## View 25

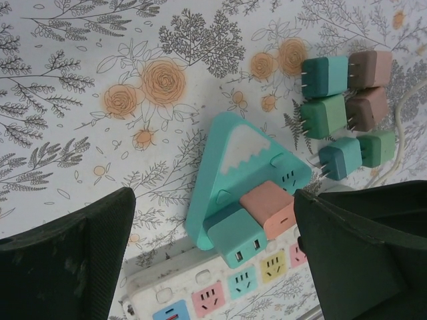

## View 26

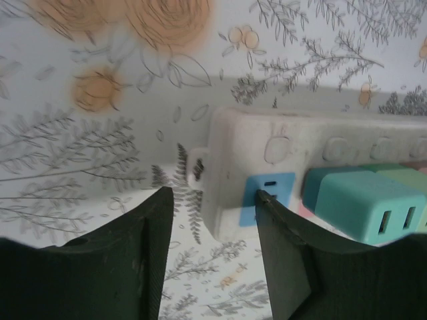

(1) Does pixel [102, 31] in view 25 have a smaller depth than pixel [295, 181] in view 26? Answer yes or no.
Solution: No.
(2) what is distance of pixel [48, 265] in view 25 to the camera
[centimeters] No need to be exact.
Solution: 7 cm.
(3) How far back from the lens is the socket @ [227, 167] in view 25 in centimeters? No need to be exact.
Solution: 23 cm.
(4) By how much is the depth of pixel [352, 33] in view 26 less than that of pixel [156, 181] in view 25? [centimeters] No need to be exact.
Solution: 9 cm.
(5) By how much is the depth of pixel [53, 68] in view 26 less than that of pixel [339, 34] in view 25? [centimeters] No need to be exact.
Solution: 19 cm.
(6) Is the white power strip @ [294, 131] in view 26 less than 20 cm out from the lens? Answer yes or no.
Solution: Yes.
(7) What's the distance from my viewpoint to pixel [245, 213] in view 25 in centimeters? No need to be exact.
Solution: 23 cm.
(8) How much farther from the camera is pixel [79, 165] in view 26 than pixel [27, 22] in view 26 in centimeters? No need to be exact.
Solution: 3 cm.
